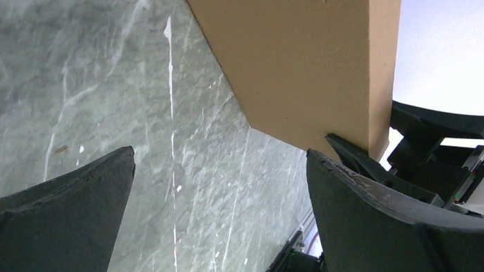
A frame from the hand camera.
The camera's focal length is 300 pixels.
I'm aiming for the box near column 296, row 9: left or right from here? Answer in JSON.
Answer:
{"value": "right"}
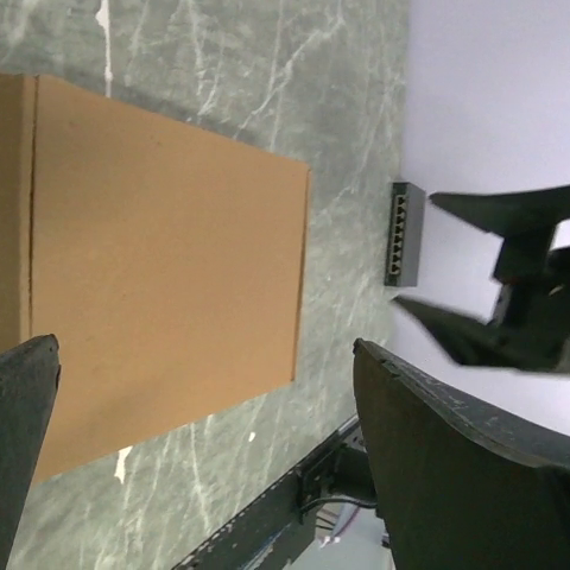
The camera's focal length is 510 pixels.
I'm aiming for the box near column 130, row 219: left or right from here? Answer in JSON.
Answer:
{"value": "left"}
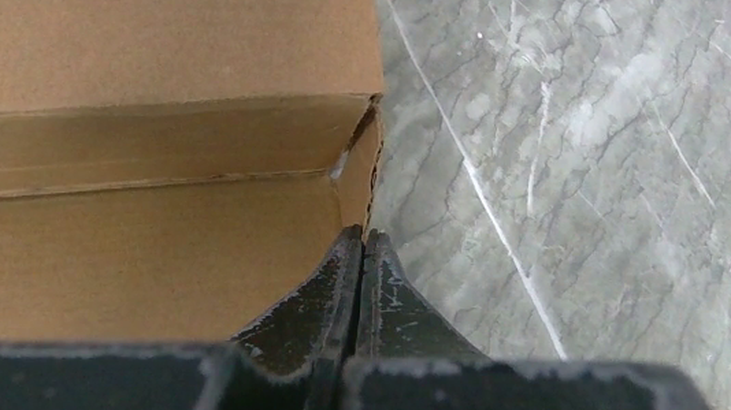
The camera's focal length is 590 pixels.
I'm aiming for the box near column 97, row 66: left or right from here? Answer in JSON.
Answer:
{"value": "left"}
